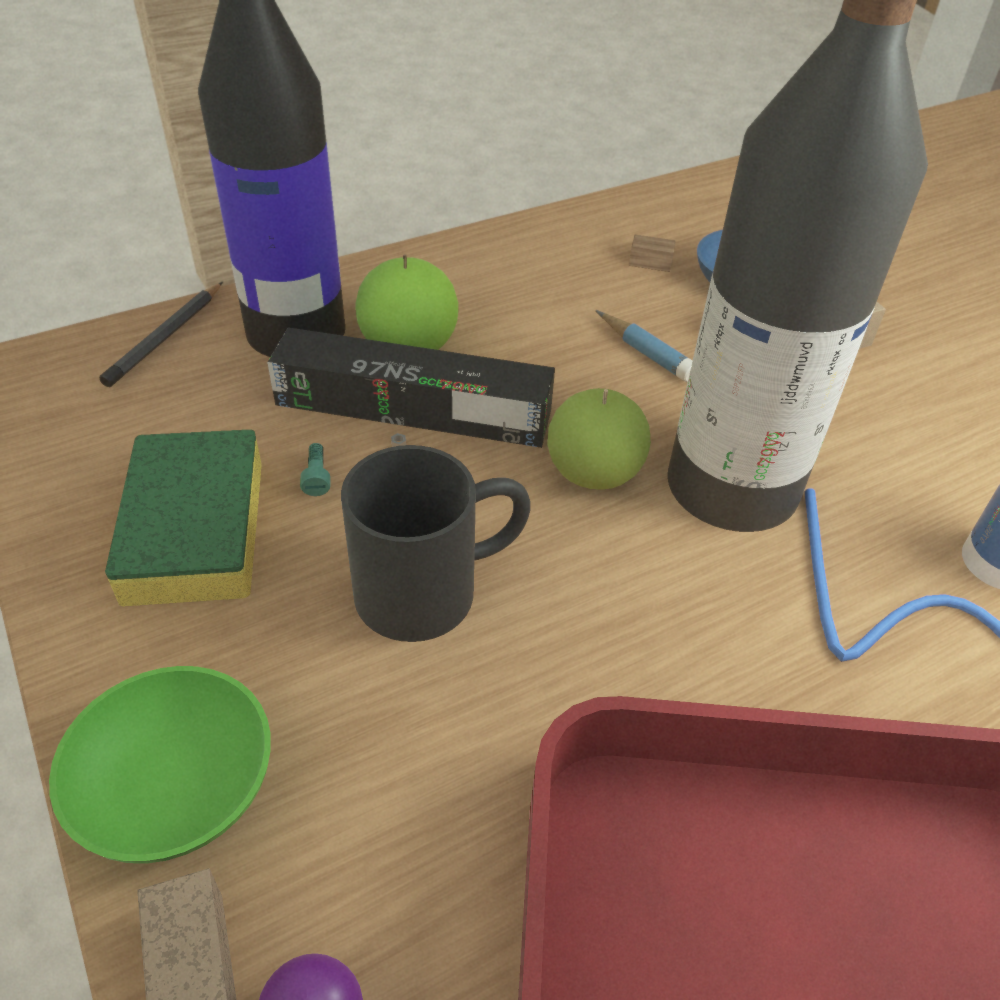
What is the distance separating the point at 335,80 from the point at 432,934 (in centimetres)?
274.3

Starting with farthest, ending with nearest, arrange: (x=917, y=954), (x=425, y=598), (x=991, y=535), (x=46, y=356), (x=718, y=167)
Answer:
(x=718, y=167) > (x=46, y=356) > (x=991, y=535) > (x=425, y=598) > (x=917, y=954)

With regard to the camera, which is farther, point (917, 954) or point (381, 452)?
point (381, 452)

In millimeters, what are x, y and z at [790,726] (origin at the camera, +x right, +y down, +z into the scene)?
(139, 108, 452)

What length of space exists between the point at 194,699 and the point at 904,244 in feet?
2.344

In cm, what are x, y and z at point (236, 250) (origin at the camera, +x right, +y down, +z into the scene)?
(-18.1, -17.1, 64.8)

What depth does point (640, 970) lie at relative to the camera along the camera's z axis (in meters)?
0.414

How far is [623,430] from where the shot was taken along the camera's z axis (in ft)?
1.903

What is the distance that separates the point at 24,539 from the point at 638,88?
260.8cm

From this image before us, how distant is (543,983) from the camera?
0.409 m

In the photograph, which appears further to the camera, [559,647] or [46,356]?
[46,356]

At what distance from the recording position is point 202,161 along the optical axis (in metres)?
1.779

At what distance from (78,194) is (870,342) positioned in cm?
207.5

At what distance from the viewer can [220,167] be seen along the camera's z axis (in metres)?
0.604

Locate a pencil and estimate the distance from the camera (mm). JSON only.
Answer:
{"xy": [157, 336], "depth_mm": 703}

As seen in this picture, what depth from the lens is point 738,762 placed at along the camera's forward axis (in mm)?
480

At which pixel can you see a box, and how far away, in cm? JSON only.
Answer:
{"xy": [412, 386], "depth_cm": 62.9}

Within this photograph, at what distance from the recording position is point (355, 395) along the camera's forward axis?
64.5 cm

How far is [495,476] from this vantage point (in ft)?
2.055
